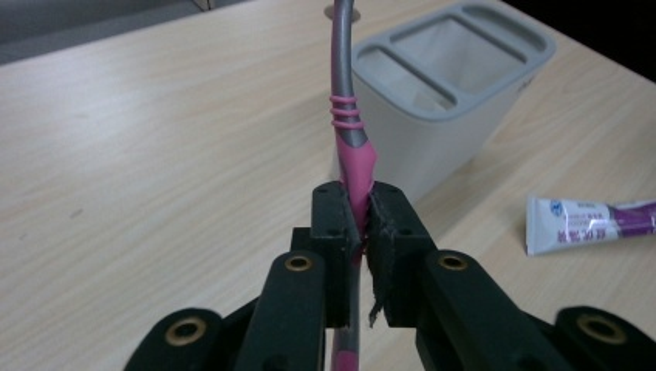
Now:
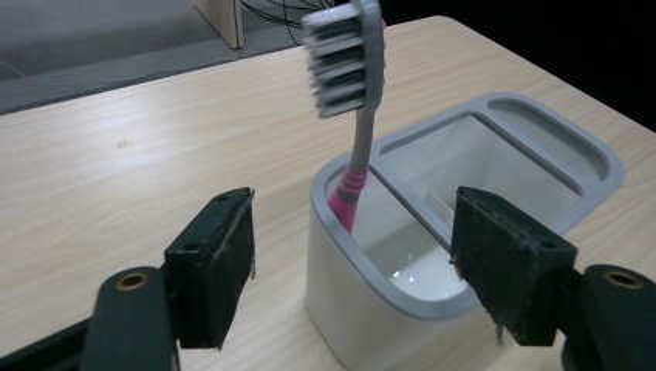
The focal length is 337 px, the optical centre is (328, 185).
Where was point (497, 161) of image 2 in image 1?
[470, 59]
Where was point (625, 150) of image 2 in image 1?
[571, 66]
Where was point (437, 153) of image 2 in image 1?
[426, 52]
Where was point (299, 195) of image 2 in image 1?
[314, 107]
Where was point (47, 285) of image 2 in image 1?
[130, 176]
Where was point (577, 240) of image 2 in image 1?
[532, 130]
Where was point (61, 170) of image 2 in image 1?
[111, 97]
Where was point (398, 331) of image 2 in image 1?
[414, 142]
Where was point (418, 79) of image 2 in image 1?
[400, 15]
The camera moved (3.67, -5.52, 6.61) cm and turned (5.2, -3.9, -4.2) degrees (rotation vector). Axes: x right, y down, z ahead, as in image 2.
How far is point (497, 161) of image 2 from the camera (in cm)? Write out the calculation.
In image 1: (470, 59)
Lens distortion: small
Without the rotation = (470, 59) rotated by (-5.2, 3.9, 4.2) degrees = (501, 101)
Parallax in y = 101 - 161 = -60 px
Pixels from centre = 101 - 185 = -84 px
Depth = (focal length * move down - pixels from centre * move ahead) / parallax = (337 * (-5.52) - (-84) * 6.61) / (-60) = (-1860.24 - (-555.24)) / (-60) = -1305 / (-60) = 21.8 cm
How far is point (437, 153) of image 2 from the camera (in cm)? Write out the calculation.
In image 1: (426, 52)
Lens distortion: small
Without the rotation = (426, 52) rotated by (-5.2, 3.9, 4.2) degrees = (456, 92)
Parallax in y = 92 - 153 = -61 px
Pixels from centre = 92 - 185 = -93 px
Depth = (focal length * move down - pixels from centre * move ahead) / parallax = (337 * (-5.52) - (-93) * 6.61) / (-61) = (-1860.24 - (-614.73)) / (-61) = -1245.51 / (-61) = 20.4 cm
